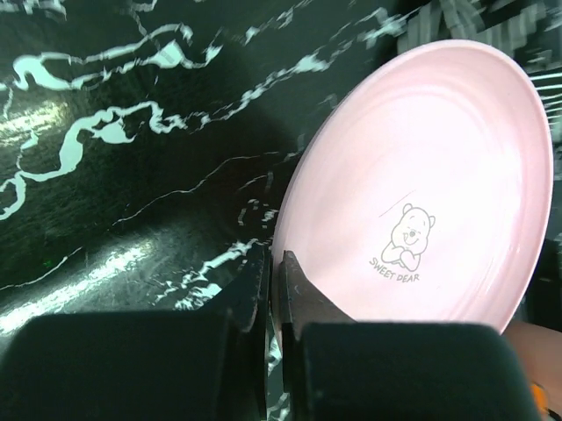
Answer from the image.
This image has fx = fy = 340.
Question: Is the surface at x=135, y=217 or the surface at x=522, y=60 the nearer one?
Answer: surface at x=135, y=217

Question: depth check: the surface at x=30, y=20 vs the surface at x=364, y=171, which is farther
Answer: surface at x=30, y=20

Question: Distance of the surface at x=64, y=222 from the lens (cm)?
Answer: 20.9

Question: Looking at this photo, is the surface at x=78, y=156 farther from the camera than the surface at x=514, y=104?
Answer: Yes

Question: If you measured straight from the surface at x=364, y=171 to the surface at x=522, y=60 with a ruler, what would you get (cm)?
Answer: 26.3

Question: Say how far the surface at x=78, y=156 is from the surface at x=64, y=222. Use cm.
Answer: 4.1

